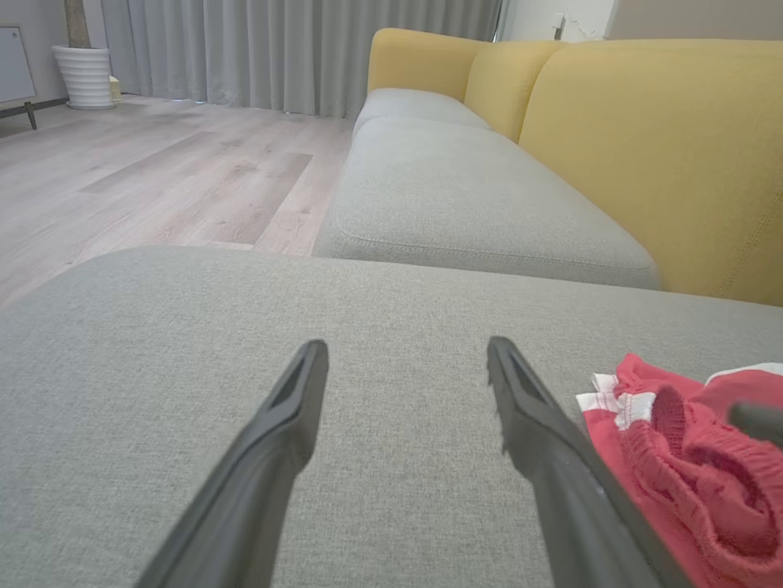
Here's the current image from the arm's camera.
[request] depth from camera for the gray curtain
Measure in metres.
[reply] Roughly 3.204 m from the viewpoint.
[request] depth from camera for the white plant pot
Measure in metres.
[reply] Looks like 2.527 m.
